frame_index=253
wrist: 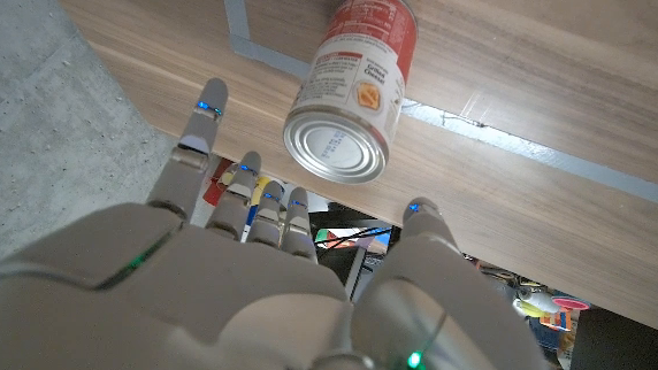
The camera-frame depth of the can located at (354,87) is 13.5 centimetres.
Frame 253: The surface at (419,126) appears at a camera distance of 25.4 centimetres.
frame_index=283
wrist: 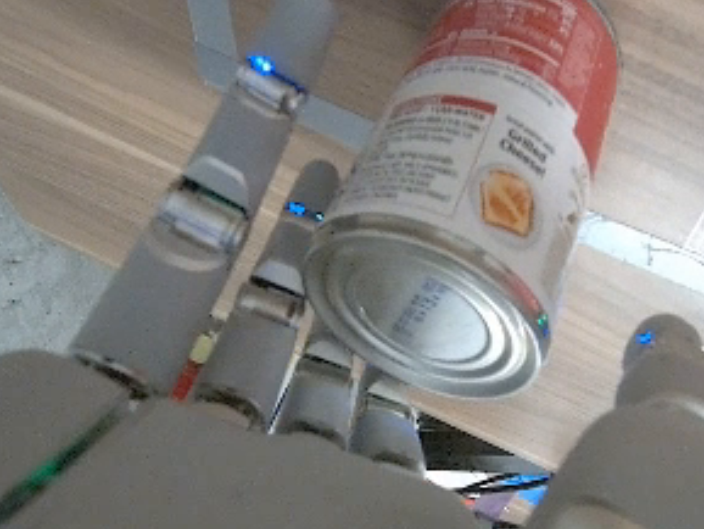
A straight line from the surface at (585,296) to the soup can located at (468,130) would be 15.7 centimetres long.
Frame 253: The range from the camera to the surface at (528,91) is 19.5 centimetres.
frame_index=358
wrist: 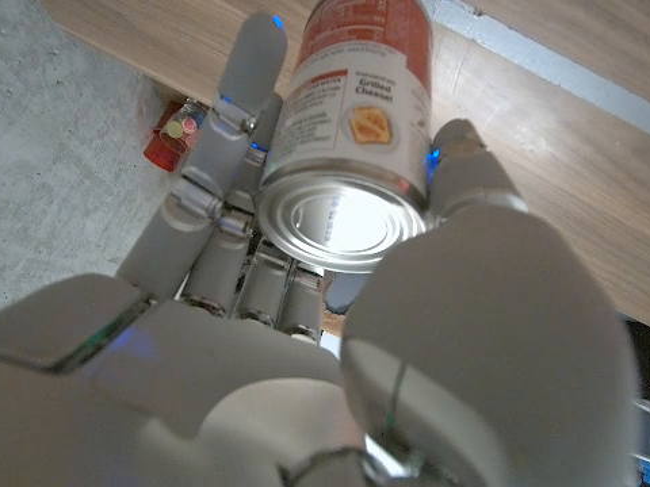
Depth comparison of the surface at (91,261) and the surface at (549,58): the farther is the surface at (91,261).
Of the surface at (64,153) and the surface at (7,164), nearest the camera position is the surface at (7,164).
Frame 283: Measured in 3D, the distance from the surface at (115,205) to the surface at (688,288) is 35.2 centimetres.
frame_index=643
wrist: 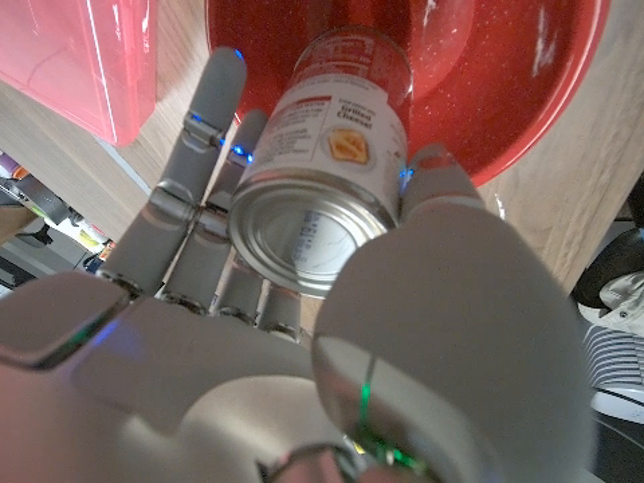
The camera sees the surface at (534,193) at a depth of 23.7 centimetres.
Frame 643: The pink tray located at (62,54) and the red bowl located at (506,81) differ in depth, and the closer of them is the red bowl.
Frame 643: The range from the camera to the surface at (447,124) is 19.2 centimetres.
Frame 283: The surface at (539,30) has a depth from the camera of 14.1 centimetres.
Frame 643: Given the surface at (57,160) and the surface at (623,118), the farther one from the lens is the surface at (57,160).
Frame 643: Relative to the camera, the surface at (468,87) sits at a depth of 17.9 centimetres.
